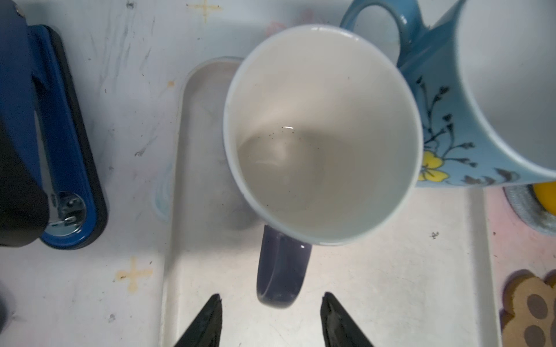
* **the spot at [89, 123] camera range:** 6 inches
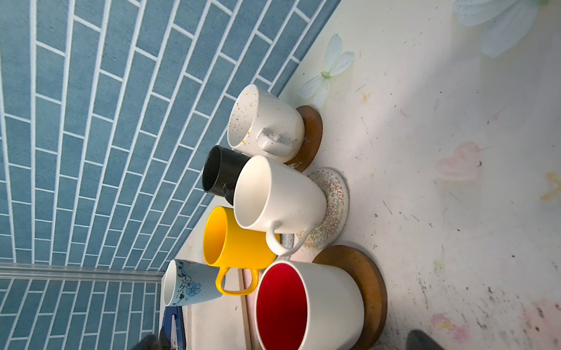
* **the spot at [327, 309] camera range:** 8 inches
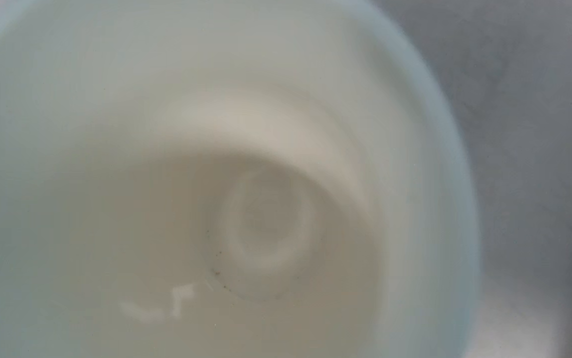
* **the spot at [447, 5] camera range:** 6 inches
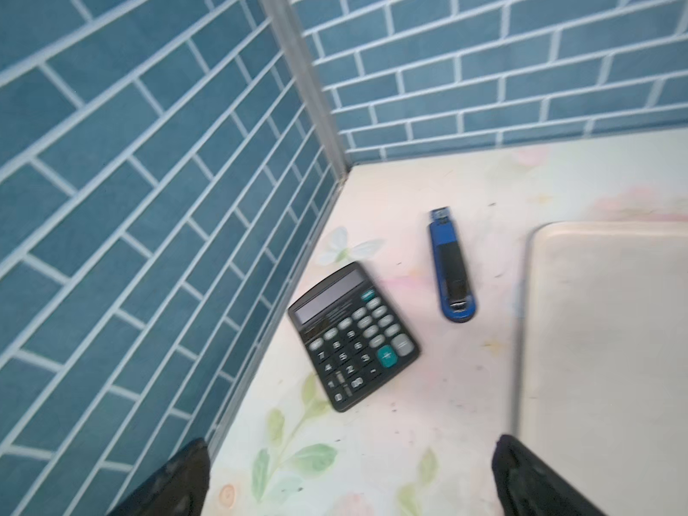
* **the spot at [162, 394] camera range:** 14 inches
